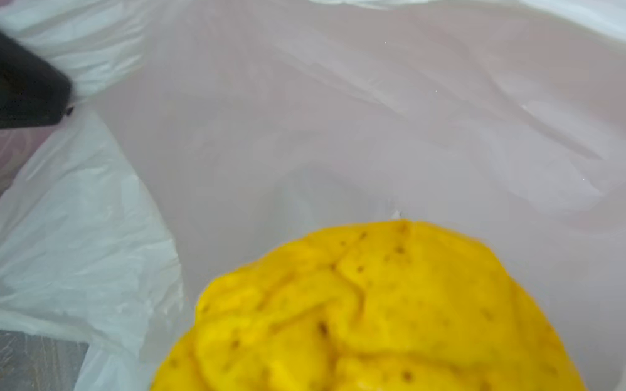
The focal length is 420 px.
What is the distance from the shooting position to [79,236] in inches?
6.31

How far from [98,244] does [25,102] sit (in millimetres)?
48

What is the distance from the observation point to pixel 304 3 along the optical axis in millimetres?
139

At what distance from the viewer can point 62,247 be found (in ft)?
0.526

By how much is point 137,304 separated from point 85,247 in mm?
25

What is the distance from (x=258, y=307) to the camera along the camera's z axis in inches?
2.85

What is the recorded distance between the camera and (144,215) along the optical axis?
6.33 inches

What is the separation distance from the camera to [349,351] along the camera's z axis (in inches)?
2.57

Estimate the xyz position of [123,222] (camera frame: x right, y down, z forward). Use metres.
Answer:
(-0.063, 0.009, 0.160)

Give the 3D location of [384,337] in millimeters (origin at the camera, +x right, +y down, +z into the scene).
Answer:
(12, 21, 65)

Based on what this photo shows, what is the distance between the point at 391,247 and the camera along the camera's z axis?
0.074 m

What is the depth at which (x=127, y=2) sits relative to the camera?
0.133m

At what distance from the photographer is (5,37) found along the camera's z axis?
0.128m

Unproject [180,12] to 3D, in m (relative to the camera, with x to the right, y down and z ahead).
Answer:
(-0.041, -0.056, 0.147)
